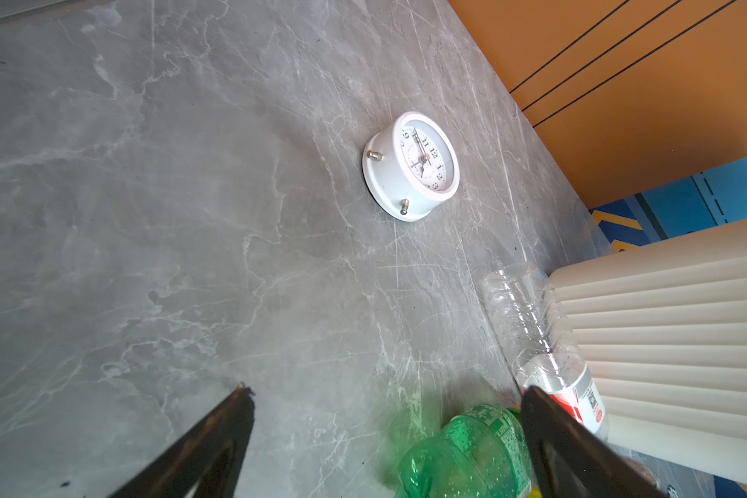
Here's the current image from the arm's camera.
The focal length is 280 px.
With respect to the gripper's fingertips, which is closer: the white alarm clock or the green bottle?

The green bottle

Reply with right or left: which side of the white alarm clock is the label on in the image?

Right

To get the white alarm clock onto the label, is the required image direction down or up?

Down

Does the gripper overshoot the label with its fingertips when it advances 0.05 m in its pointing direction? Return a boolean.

False

